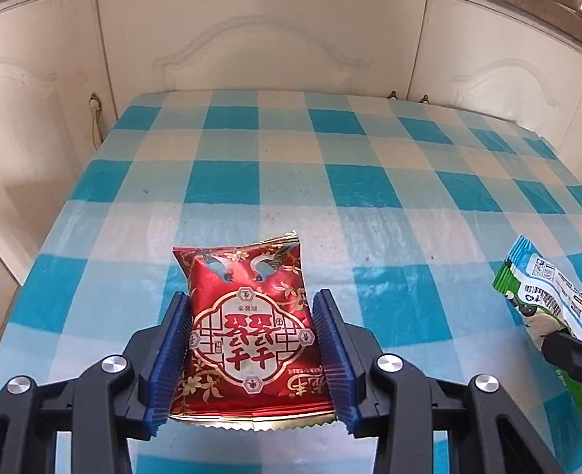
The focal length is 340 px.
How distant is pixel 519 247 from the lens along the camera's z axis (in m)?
0.180

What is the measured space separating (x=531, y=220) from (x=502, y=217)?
0.137 feet

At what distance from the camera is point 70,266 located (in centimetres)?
18.2

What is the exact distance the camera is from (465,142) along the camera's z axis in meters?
0.358

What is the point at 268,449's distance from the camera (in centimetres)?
12.9

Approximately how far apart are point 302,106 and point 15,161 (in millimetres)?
468

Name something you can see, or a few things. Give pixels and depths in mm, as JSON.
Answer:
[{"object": "red snack packet", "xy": [252, 329], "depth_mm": 108}, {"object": "blue-and-white checked table", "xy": [312, 164], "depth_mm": 284}, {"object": "wipes packet", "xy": [536, 285], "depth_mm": 154}]

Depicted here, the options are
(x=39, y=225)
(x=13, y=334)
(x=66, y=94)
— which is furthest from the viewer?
(x=39, y=225)

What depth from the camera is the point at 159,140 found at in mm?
294

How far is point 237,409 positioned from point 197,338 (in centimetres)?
2.7

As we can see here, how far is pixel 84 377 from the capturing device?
68 millimetres

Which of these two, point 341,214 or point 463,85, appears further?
point 463,85

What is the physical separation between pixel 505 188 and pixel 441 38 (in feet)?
0.723

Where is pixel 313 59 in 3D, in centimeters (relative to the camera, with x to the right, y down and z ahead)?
(3.3, -21.7, 37.3)

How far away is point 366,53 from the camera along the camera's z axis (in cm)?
37.2

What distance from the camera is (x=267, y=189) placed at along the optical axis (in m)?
0.255

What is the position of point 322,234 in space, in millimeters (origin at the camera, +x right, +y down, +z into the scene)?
(21, -1, 226)

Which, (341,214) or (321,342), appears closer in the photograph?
(321,342)
